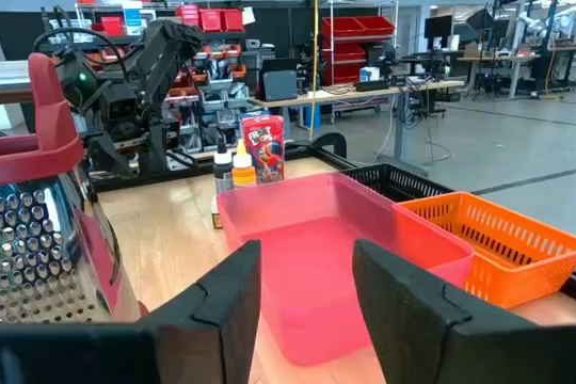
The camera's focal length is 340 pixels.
Relative to where the hand is now, is the pink tray seen at (309, 213) left or right?
A) left B) right
B) right

If the gripper moves 0.15 meters in the direction it points, is it still short of the pink tray seen at (309, 213), or not?
A) No B) Yes
B) Yes

